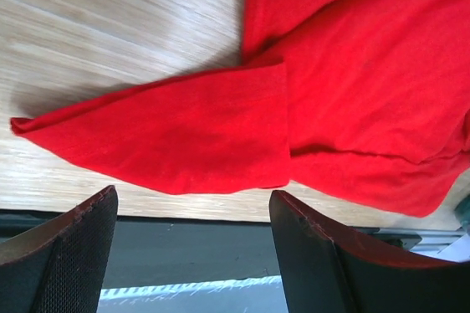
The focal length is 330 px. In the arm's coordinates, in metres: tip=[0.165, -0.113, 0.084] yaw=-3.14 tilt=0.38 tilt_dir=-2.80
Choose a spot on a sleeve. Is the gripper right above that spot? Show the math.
Sleeve: pixel (186, 135)
Going straight down, the gripper lands at: (158, 114)
Error right in the picture: about 0.014 m
Error up in the picture: about -0.016 m
Picture right, in the arm's axes = (cos(yaw), sin(yaw)) = (cos(-3.14), sin(-3.14)) = (-1.000, -0.002)
Picture up, in the arm's axes = (-sin(yaw), cos(yaw)) = (0.002, -1.000)
Move = error right * picture right + error up * picture up = 0.014 * (-1.000, -0.002) + (-0.016) * (0.002, -1.000) = (-0.014, 0.016) m
Goal = tip + move = (0.165, -0.113) + (-0.014, 0.016) = (0.151, -0.097) m
Length of the move = sqrt((-0.014)^2 + 0.016^2) = 0.021 m
Lined up (within 0.02 m)? 0.021 >= 0.02, so no
